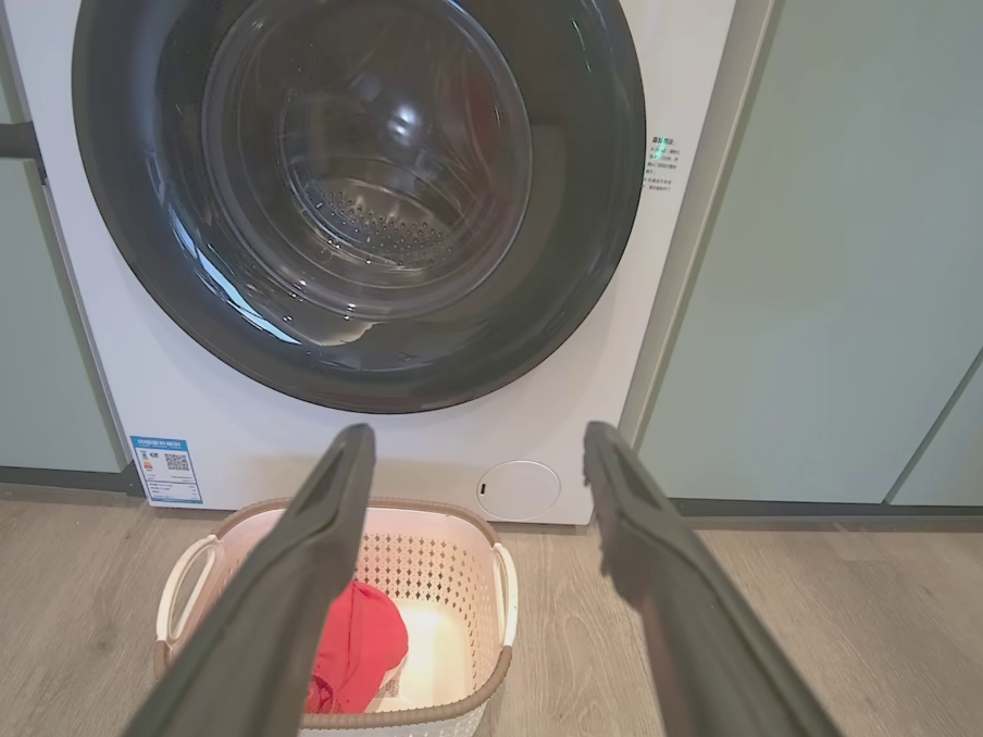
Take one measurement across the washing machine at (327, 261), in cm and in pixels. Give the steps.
Physical size ≈ 59.0 cm
Edge pixels: (67, 261), (663, 261)
Size in pixels = 663 − 67 = 596 px
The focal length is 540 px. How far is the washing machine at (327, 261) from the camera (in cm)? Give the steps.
Depth = focal length × physical size / size in pixels = 540 × 59.0 / 596 = 53.5 cm
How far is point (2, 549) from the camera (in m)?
0.656
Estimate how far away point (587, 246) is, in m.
0.494
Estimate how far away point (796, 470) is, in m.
0.732
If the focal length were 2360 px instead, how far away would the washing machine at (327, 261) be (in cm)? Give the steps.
Depth = focal length × physical size / size in pixels = 2360 × 59.0 / 596 = 233.6 cm
